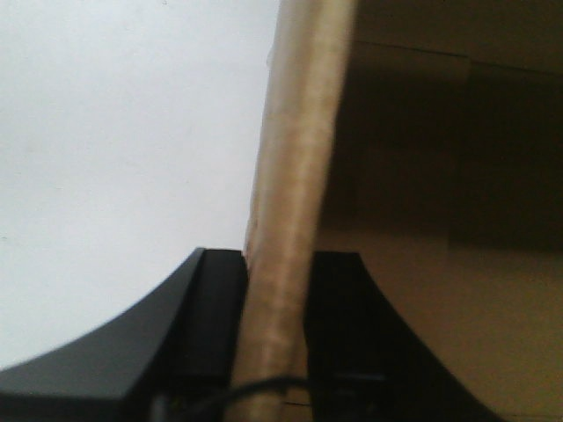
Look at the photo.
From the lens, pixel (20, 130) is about 35.6 centimetres away.
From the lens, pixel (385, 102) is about 33.2 centimetres away.
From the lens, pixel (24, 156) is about 35.5 centimetres away.
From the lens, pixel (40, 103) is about 35.9 centimetres away.
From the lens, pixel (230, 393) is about 7.4 centimetres away.
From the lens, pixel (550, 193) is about 34.2 centimetres away.
